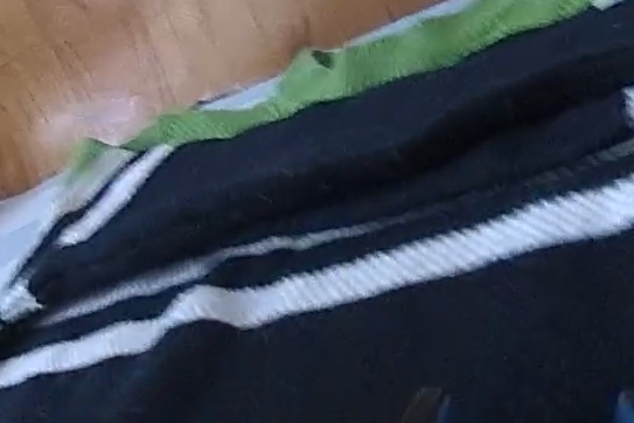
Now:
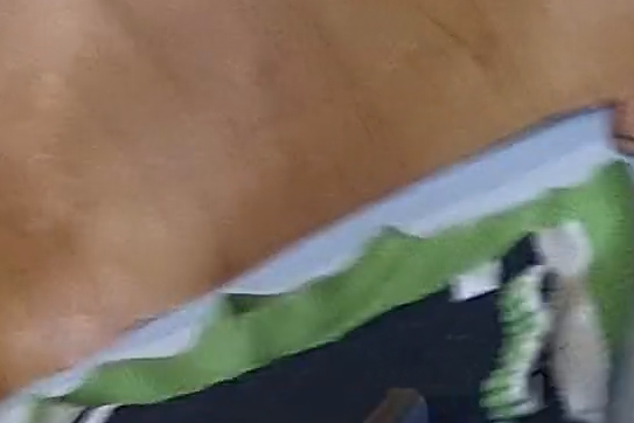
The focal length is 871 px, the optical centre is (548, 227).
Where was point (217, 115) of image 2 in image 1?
out of view
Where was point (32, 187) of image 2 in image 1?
out of view
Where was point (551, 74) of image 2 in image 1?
out of view
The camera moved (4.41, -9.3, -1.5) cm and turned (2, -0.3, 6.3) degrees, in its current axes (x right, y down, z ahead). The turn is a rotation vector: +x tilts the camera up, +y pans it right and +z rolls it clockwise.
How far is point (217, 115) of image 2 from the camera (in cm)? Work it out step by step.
Match in image 1: out of view, so can't triangulate
Depth ≈ 45.0 cm
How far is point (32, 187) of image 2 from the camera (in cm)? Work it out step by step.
Match in image 1: out of view, so can't triangulate
Depth ≈ 47.3 cm
